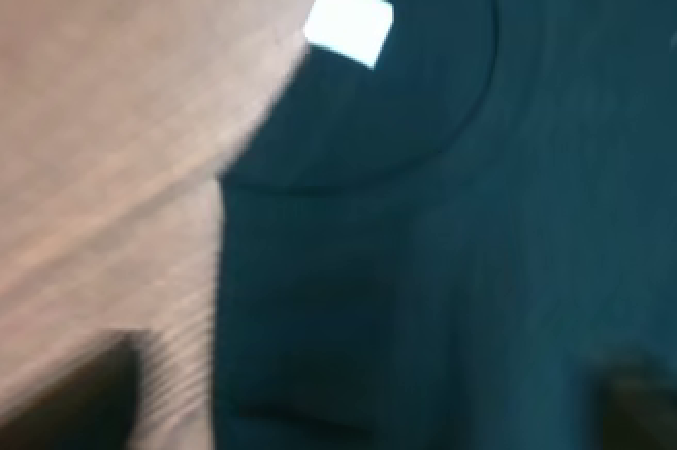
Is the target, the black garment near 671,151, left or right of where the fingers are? Right.
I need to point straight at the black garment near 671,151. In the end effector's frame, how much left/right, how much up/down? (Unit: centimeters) Right 14.0 cm, down 7.5 cm.
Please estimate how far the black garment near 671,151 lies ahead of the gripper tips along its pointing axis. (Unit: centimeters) 20.8 cm.
